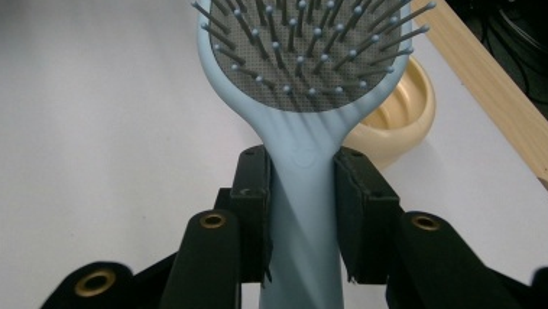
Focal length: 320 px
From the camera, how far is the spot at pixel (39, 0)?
around 12.7 in

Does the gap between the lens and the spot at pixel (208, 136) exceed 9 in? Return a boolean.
true

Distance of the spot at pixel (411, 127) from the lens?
around 8.4 in

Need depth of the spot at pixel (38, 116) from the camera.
around 10.9 in

